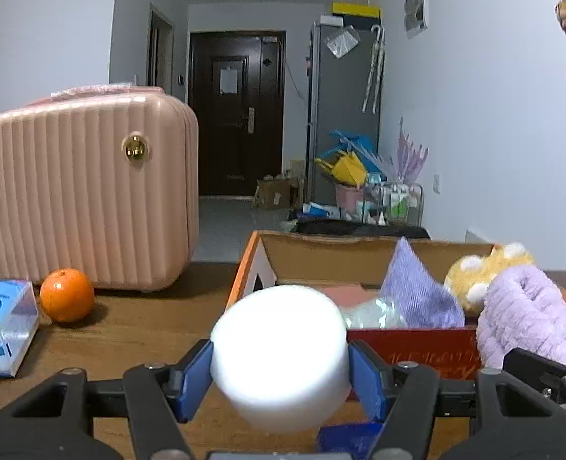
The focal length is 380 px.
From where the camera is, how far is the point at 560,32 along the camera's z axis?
0.77 metres

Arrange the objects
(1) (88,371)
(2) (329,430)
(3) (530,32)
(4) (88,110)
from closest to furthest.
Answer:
1. (2) (329,430)
2. (1) (88,371)
3. (4) (88,110)
4. (3) (530,32)

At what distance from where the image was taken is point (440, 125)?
68.39 inches

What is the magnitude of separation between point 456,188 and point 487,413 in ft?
5.51

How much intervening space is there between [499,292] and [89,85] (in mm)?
2788

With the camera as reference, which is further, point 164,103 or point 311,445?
point 164,103

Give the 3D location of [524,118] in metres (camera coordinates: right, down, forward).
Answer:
(0.788, -0.380, 1.034)

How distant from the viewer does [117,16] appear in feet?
7.41

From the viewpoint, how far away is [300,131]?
4594 millimetres

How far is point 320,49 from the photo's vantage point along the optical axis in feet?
8.91

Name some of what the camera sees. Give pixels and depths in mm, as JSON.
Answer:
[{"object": "orange cardboard box", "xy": [413, 348], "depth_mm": 253}, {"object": "white foam cylinder", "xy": [280, 358], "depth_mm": 127}, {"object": "pink suitcase", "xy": [87, 210], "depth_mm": 394}, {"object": "lilac cloth", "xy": [535, 322], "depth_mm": 150}, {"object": "blue packet", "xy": [346, 434], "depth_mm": 204}]

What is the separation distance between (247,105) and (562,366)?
4.68 m

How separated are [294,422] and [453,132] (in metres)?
1.74

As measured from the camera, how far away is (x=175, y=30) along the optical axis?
3724mm

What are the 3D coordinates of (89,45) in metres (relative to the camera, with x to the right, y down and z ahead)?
(-1.359, -1.330, 2.218)

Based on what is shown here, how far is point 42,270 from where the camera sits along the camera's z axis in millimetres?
411

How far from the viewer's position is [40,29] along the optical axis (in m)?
2.14

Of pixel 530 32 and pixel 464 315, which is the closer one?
pixel 464 315
